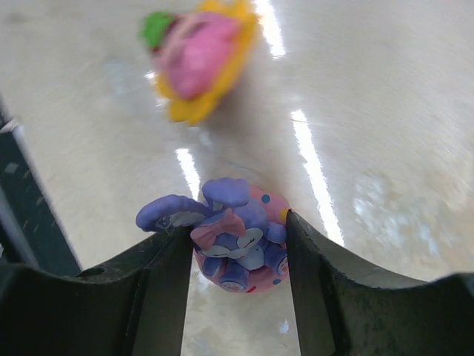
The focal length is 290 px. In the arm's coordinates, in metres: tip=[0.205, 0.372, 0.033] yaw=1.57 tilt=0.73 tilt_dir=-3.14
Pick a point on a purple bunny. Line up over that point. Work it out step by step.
Purple bunny: pixel (238, 256)
Spot straight below the gripper: (240, 217)
Gap right in the picture ≈ 0.000 m
Gap up in the picture ≈ -0.012 m
Picture right, in the arm's axes = (cos(yaw), sin(yaw)) = (cos(1.57), sin(1.57)) = (0.001, 1.000)
Picture up, in the arm's axes = (-sin(yaw), cos(yaw)) = (-1.000, 0.001)
Move = gap right * picture right + gap up * picture up = 0.000 * (0.001, 1.000) + (-0.012) * (-1.000, 0.001) = (0.012, 0.000) m
Target = tip + move = (0.205, 0.372) + (0.012, 0.000) = (0.217, 0.372) m
Distance to move = sqrt(0.012^2 + 0.000^2) = 0.012 m
Lined up before moving (within 0.02 m)? 0.012 < 0.02, so yes
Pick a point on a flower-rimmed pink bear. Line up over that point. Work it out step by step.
Flower-rimmed pink bear: pixel (198, 59)
Spot straight below the gripper: (240, 217)
Gap right in the picture ≈ -0.013 m
Gap up in the picture ≈ 0.068 m
Picture right, in the arm's axes = (cos(yaw), sin(yaw)) = (cos(1.57), sin(1.57)) = (0.001, 1.000)
Picture up, in the arm's axes = (-sin(yaw), cos(yaw)) = (-1.000, 0.001)
Move = gap right * picture right + gap up * picture up = -0.013 * (0.001, 1.000) + 0.068 * (-1.000, 0.001) = (-0.068, -0.013) m
Target = tip + move = (0.205, 0.372) + (-0.068, -0.013) = (0.137, 0.359) m
Distance to move = sqrt((-0.068)^2 + (-0.013)^2) = 0.069 m
Lined up before moving (within 0.02 m)? 0.069 >= 0.02, so no
